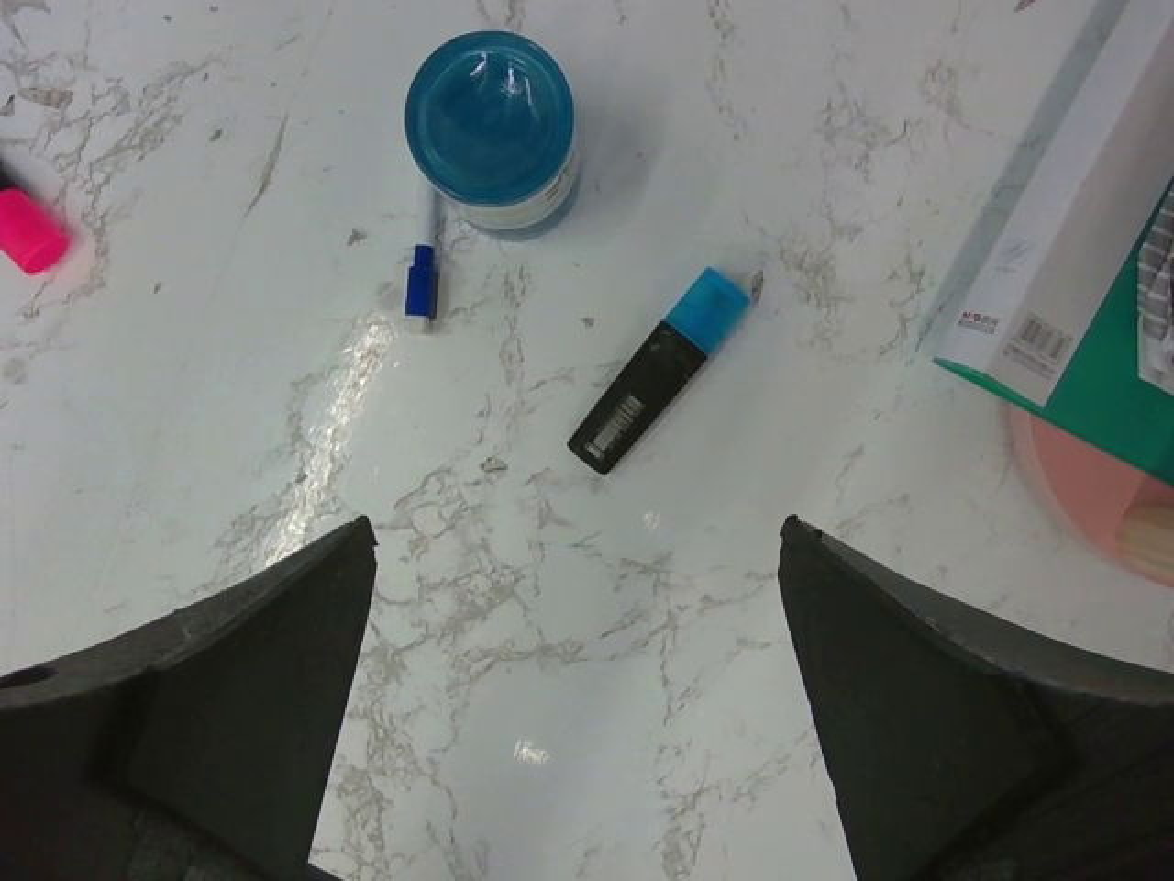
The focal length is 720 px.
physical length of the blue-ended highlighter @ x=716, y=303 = 10.5 centimetres
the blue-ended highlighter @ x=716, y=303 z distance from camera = 32.2 centimetres
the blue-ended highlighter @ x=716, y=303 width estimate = 2.6 centimetres
